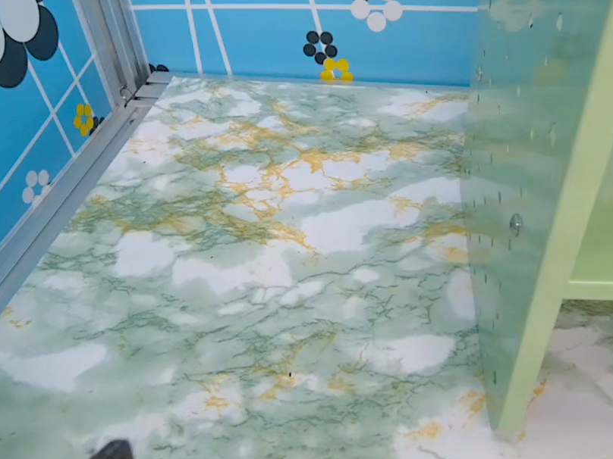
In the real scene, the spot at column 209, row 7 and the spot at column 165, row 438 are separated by 0.417 m, point to point.
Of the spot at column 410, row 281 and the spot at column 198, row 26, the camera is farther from the spot at column 198, row 26.
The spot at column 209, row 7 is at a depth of 0.555 m.
